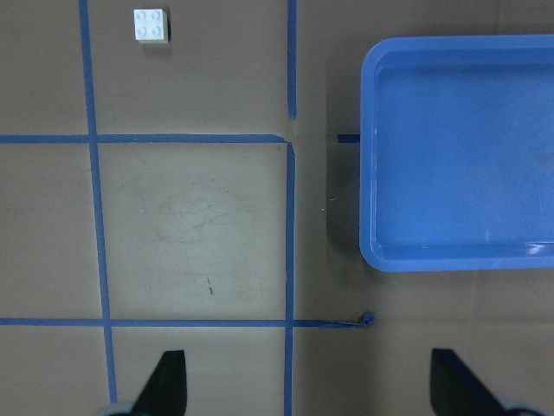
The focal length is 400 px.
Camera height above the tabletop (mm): 496
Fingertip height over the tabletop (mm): 348
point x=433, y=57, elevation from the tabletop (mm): 18
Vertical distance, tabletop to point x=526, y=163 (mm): 0
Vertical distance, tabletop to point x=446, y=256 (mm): 26
